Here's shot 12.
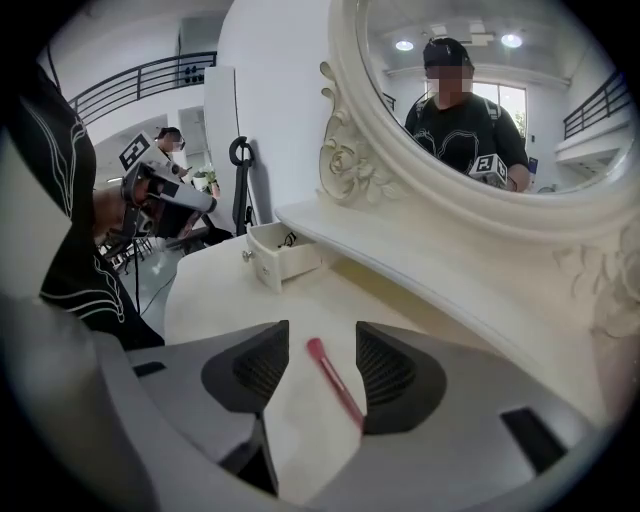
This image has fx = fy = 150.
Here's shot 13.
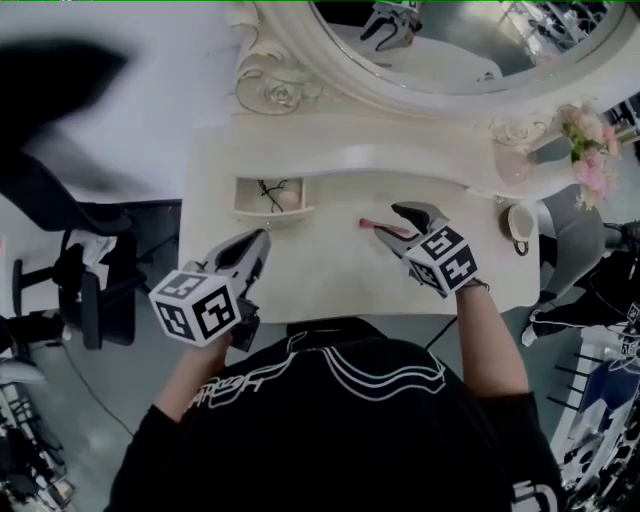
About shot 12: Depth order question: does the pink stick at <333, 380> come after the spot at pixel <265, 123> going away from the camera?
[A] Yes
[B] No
B
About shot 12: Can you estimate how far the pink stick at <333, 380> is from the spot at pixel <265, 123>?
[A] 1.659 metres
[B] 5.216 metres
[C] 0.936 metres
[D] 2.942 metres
C
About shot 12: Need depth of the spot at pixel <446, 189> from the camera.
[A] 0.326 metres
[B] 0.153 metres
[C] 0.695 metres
B
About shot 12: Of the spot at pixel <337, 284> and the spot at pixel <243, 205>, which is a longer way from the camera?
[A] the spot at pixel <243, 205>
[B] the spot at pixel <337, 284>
A
